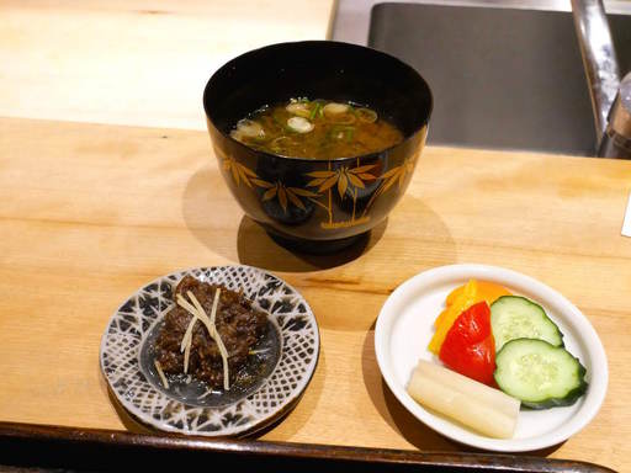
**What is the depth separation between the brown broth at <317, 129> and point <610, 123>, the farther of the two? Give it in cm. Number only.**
14.5

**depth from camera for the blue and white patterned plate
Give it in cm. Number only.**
42.2

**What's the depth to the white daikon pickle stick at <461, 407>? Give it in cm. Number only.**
41.9

